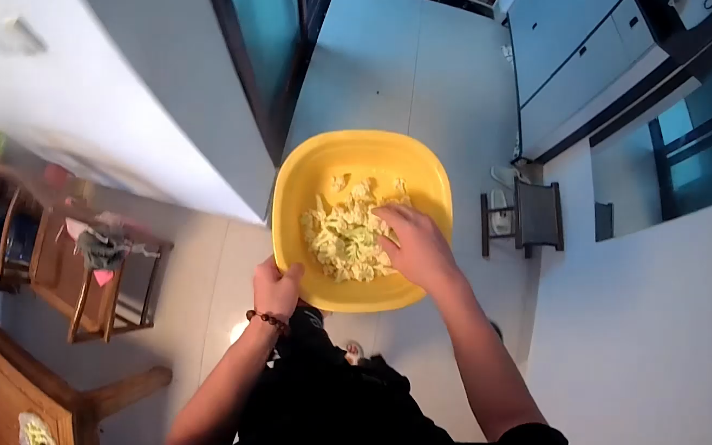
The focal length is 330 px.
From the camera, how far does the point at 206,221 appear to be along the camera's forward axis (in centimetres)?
159.7

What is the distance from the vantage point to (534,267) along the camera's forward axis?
1505 mm

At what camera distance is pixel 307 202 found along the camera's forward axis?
0.564m

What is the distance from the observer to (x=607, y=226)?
126.7 centimetres

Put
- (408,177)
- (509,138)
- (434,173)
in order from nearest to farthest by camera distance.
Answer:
(434,173), (408,177), (509,138)

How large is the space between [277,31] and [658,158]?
269.4 cm

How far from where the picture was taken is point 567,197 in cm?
130.2

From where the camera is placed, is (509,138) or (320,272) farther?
(509,138)

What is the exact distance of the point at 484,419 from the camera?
1.255 feet

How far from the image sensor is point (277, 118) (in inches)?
61.76

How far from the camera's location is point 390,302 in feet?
1.651

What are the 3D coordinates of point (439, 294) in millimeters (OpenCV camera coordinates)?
(112, 98, 432)

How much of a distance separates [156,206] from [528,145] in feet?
6.821

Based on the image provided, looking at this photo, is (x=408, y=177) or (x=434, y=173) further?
(x=408, y=177)

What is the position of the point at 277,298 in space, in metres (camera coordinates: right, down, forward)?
(-0.105, 0.103, 0.432)

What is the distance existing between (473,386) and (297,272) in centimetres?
30.0

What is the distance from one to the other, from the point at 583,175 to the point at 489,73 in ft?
2.974

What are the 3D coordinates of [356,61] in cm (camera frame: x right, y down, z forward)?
(0.7, -92.4, 176.0)

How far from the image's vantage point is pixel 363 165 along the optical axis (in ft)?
1.934

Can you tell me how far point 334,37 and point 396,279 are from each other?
1.719 meters

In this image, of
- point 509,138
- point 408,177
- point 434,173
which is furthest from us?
point 509,138

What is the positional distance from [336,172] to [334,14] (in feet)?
5.671
